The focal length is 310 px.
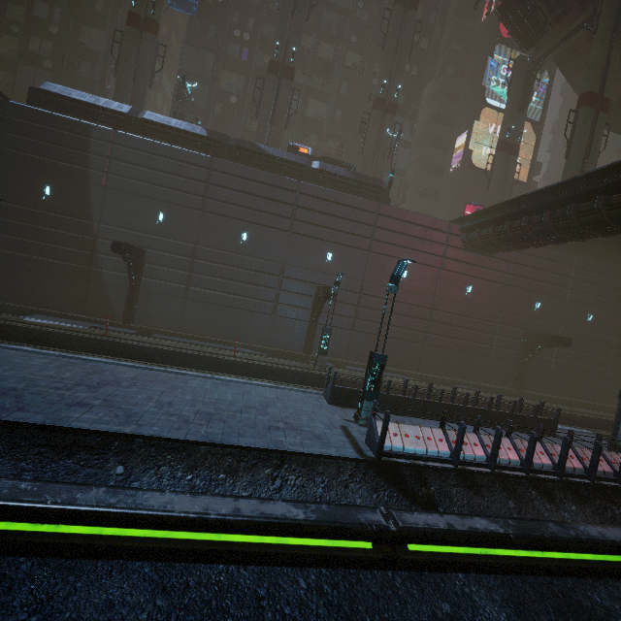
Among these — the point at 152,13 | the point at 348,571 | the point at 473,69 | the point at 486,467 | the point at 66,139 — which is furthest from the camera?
the point at 473,69

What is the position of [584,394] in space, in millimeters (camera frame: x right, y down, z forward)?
(24319, 7446, 27547)

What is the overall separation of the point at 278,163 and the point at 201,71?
53.2 feet

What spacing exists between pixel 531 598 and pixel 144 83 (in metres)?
33.3

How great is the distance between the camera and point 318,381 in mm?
15188

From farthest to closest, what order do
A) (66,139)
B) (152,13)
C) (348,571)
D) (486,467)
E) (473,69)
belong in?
(473,69) > (152,13) > (66,139) > (486,467) > (348,571)

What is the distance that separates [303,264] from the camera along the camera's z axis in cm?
2236

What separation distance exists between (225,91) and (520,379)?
3801 cm

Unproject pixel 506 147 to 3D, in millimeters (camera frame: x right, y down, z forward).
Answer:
(18480, -15377, 29203)

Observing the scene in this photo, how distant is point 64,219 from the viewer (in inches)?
761

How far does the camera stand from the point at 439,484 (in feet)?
27.4

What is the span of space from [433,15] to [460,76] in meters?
7.87

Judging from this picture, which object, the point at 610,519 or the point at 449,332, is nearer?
the point at 610,519

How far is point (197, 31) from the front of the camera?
1136 inches

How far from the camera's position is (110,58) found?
1157 inches

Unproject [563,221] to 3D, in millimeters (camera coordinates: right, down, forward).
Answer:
(13254, -4655, 16281)

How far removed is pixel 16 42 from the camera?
27.8 metres

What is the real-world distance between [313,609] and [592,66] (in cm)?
3420

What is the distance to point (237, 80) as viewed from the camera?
31.2 m

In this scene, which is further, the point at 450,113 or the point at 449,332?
the point at 450,113

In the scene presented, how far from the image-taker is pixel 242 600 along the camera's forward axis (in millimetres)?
4918

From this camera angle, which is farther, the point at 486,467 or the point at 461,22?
the point at 461,22

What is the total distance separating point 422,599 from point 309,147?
35.1m
